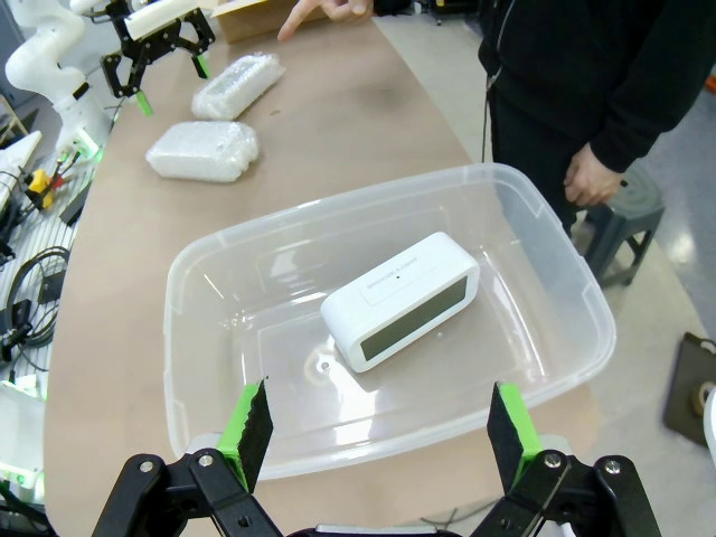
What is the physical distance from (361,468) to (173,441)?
0.510 ft

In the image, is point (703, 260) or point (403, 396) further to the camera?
point (703, 260)

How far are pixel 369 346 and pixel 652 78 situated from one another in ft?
1.509

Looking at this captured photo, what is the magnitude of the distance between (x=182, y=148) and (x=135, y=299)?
0.717 feet

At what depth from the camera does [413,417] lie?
335 millimetres

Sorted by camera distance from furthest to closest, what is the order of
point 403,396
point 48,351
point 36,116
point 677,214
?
point 36,116 > point 677,214 > point 48,351 > point 403,396

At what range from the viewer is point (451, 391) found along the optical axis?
0.344m

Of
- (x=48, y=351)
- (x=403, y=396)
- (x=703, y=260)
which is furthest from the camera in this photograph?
(x=703, y=260)

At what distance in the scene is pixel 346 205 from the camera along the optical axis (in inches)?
13.67

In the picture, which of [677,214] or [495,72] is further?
[677,214]

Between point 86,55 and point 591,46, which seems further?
point 86,55

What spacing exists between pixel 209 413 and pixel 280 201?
0.907ft

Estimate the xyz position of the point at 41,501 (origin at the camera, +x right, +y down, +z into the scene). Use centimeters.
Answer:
(-51.1, 36.1, 43.4)

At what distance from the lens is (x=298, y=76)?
673 mm

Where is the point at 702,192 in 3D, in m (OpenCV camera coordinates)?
(1.774, -0.443, 1.518)

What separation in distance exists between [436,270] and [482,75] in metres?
2.197

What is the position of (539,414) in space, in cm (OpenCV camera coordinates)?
(15.9, 11.9, 31.9)

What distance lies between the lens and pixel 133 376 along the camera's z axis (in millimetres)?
390

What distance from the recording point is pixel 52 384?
0.394 m

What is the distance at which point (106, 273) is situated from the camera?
47.7cm

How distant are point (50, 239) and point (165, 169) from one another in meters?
0.505

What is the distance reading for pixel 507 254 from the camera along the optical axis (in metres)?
0.386

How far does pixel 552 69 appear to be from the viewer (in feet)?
1.591
